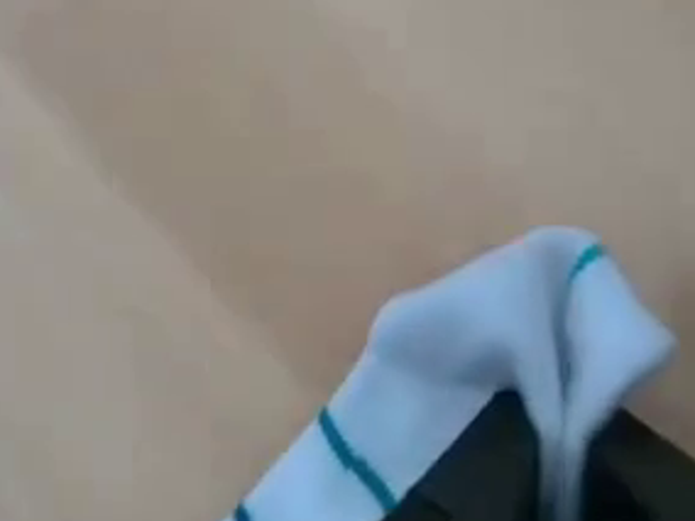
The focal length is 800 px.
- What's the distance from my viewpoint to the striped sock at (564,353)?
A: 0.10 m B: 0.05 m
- A
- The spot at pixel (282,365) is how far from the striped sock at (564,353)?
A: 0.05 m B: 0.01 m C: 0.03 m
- A
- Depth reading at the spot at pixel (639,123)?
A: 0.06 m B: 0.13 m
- B
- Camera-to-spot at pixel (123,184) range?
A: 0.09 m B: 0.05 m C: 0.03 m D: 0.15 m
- D
